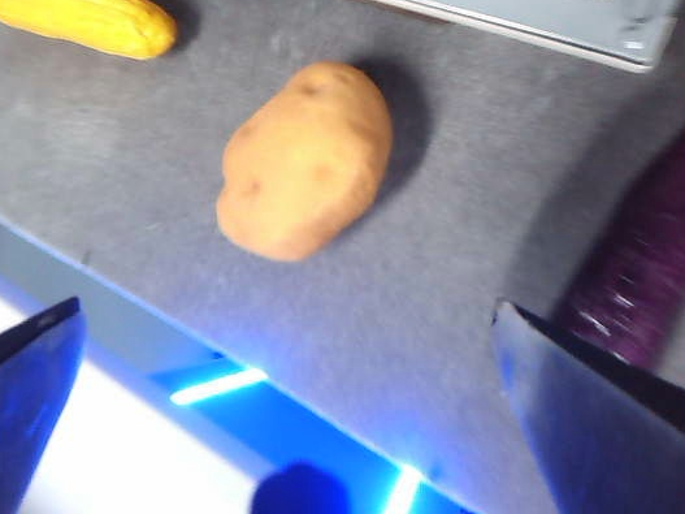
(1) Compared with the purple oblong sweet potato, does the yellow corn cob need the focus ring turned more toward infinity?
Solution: Yes.
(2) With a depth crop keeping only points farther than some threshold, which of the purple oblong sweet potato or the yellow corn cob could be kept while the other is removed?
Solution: The yellow corn cob.
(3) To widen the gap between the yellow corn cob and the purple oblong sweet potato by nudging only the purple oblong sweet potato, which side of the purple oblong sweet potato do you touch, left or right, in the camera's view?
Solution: Left.
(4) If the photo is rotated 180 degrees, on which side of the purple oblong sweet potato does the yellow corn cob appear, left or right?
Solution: Right.
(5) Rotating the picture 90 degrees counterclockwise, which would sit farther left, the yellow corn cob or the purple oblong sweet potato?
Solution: The yellow corn cob.
